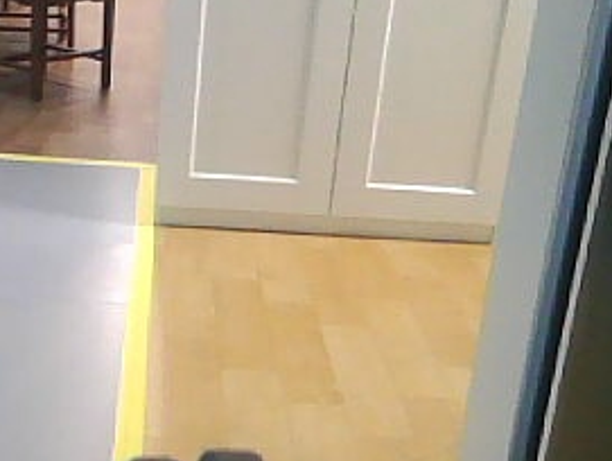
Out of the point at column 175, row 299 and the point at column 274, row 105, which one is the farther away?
the point at column 274, row 105
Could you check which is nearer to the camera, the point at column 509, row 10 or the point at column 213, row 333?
the point at column 213, row 333
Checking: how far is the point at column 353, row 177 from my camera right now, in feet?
approximately 11.3 feet
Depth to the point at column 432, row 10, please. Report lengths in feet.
approximately 10.8 feet
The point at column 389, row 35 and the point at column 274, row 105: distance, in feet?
approximately 1.3 feet
